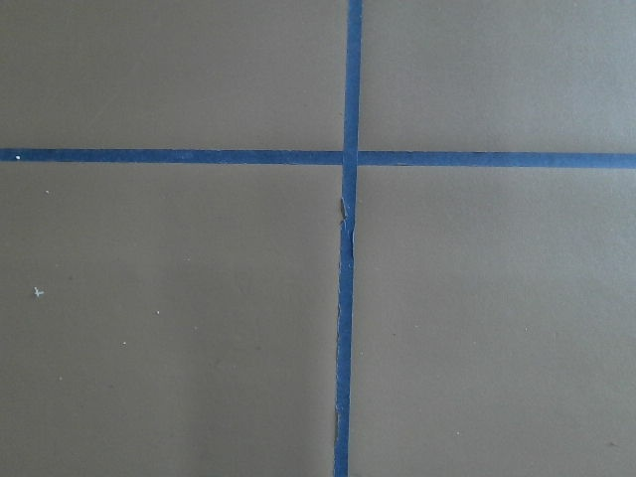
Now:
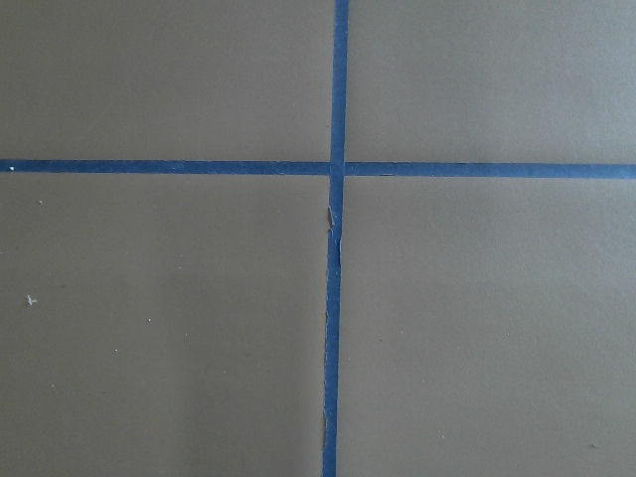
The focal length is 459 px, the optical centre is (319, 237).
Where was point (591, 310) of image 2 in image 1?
[613, 304]
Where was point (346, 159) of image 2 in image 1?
[359, 148]
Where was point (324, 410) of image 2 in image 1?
[336, 405]
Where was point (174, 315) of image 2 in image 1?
[183, 307]
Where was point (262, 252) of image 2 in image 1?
[273, 244]
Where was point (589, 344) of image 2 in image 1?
[610, 339]
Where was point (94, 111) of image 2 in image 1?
[101, 99]
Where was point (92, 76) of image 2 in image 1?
[99, 62]
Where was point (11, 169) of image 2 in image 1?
[17, 158]
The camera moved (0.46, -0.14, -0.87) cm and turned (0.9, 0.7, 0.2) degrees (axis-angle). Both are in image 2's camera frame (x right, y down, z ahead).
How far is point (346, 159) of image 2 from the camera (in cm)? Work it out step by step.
Match in image 1: (359, 148)
Lens distortion: small
Corrected for the turn = (359, 148) rotated by (-0.9, -0.7, -0.2) degrees = (353, 155)
Parallax in x = 353 − 346 = 7 px, too small to triangulate
Depth ≈ 33.6 cm
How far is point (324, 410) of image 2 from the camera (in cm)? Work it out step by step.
Match in image 1: (336, 405)
Lens distortion: small
Corrected for the turn = (336, 405) rotated by (-0.9, -0.7, -0.2) degrees = (331, 413)
Parallax in x = 331 − 324 = 7 px, too small to triangulate
Depth ≈ 33.6 cm
